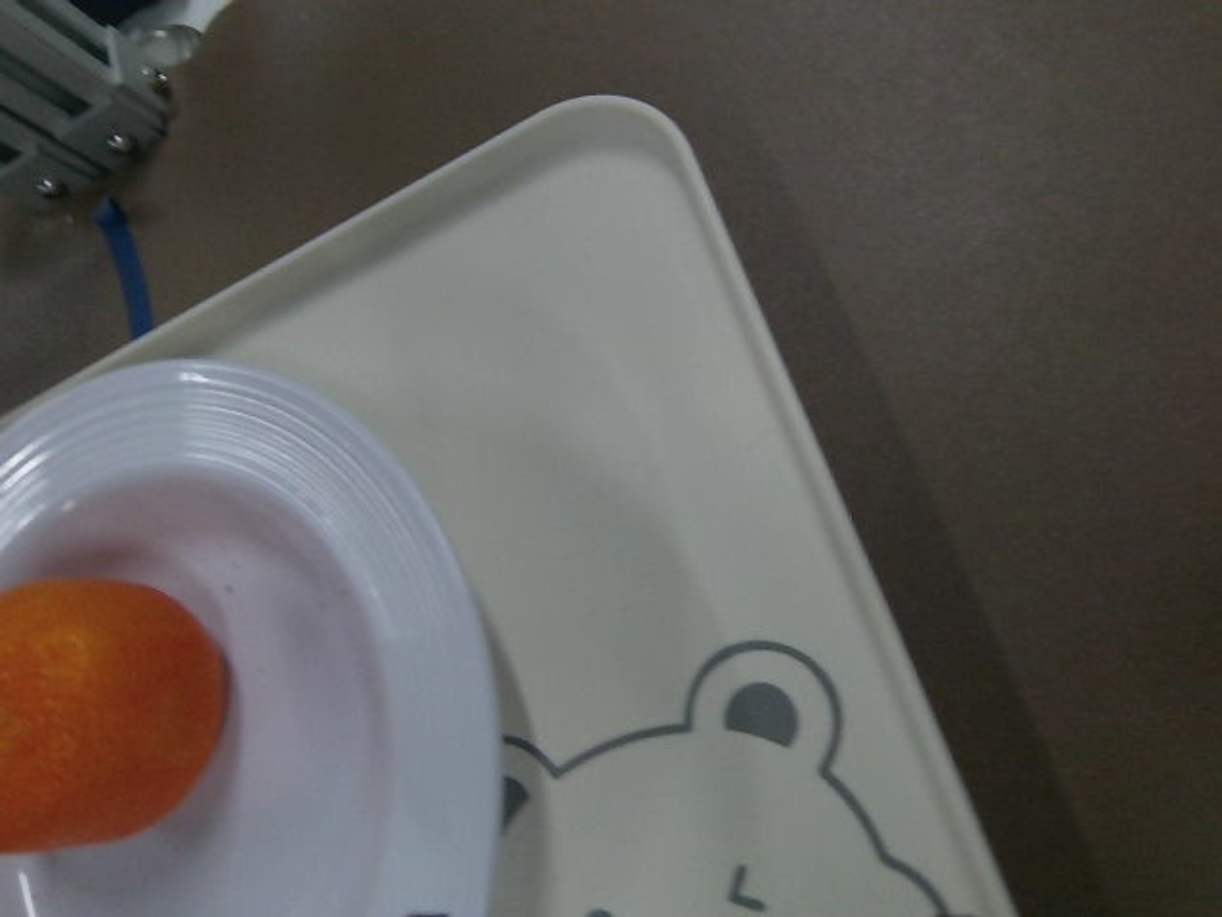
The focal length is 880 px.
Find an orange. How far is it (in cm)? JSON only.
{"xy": [111, 673], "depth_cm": 22.5}
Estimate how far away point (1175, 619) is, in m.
0.182
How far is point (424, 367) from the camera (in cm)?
25.7
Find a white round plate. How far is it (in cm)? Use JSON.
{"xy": [205, 482], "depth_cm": 25.8}
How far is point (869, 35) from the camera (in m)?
0.231
